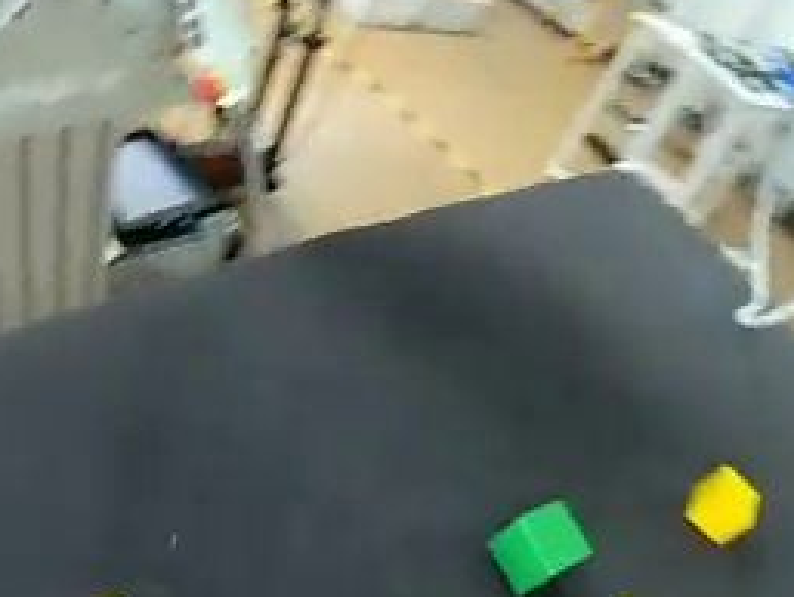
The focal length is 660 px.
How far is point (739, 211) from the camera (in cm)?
312.6
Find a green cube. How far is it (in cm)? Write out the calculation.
Pixel: (542, 542)
Edges: (502, 567), (580, 523)
Span in the image = √((580 − 502)² + (567 − 523)²) = 90 px
Physical span ≈ 4.1 cm
Depth = focal length × physical span ÷ span in the image = 660 × 4.1 ÷ 90 = 30.1 cm
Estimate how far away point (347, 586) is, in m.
0.266
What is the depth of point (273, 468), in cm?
28.7
